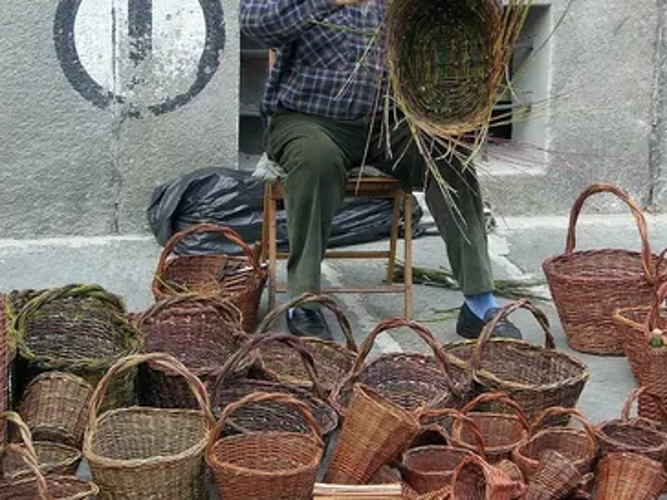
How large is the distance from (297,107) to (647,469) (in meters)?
2.01

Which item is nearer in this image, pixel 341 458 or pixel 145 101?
pixel 341 458

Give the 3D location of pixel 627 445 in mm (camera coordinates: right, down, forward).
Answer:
(815, 543, 4147)

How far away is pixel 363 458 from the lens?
4059 millimetres

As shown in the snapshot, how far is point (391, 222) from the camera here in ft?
20.0

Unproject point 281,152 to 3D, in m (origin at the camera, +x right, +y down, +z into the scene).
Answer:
(-0.19, -0.34, 5.31)

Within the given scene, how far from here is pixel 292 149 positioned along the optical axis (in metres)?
5.22

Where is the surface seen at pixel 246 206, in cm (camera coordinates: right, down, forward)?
(-36, -18, 620)

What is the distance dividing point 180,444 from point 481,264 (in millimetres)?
1503

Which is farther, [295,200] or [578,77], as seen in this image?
[578,77]

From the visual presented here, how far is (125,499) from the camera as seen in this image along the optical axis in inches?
156

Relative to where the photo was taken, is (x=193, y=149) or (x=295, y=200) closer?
(x=295, y=200)

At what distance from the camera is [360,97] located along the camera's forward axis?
17.4 ft

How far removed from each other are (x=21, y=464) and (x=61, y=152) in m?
2.44

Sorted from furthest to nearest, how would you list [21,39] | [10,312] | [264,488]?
[21,39] → [10,312] → [264,488]

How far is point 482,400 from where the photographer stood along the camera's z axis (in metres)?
4.36

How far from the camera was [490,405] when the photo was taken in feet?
14.5

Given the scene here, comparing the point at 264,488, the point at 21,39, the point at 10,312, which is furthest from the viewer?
the point at 21,39

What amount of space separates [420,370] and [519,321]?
1.10m

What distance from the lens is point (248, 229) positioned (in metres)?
6.22

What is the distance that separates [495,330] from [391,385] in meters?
0.68

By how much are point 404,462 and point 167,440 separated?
66cm

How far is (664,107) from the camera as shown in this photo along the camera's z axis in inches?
265
